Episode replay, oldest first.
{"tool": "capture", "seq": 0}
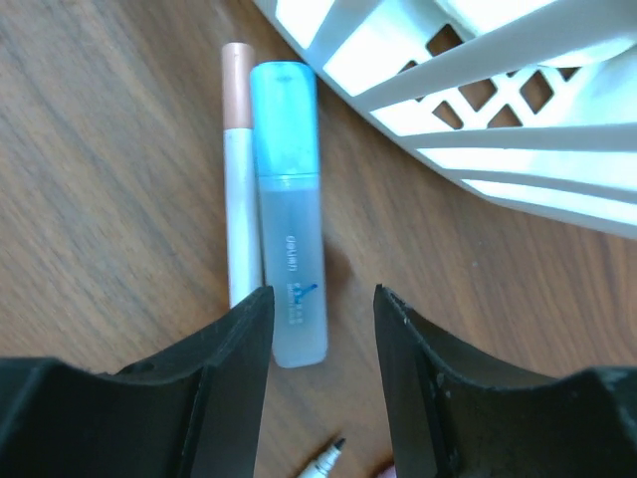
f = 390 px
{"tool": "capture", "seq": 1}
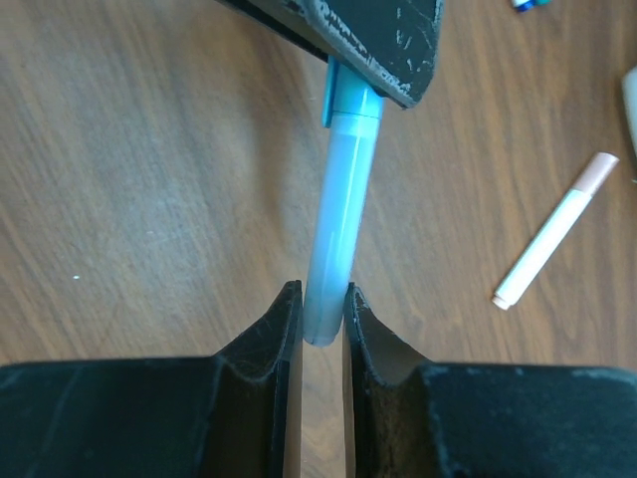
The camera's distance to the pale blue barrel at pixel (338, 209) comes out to 125 mm.
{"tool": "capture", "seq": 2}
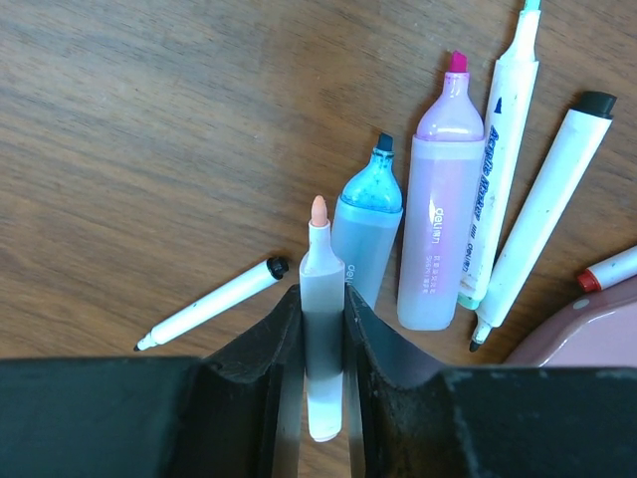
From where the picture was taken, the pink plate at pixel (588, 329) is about 149 mm away.
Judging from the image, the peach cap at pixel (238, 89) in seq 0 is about 30 mm long.
